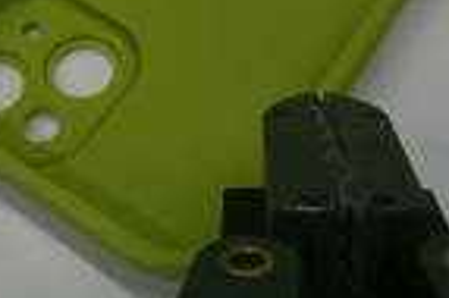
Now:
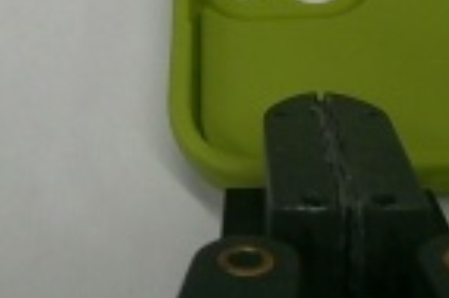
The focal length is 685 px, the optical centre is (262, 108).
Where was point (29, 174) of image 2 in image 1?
out of view
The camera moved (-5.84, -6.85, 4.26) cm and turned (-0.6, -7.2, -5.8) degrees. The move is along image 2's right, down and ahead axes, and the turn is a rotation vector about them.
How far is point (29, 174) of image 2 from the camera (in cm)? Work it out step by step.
In image 1: out of view, so can't triangulate
Depth ~ 12.4 cm
